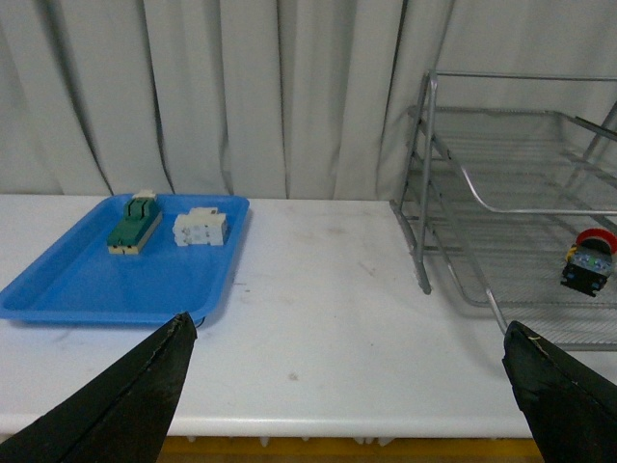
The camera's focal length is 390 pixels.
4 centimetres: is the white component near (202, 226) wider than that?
Yes
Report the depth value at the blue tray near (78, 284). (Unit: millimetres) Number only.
527
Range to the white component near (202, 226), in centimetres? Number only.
60.1
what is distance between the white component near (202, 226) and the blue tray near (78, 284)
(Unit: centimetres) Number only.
18.8
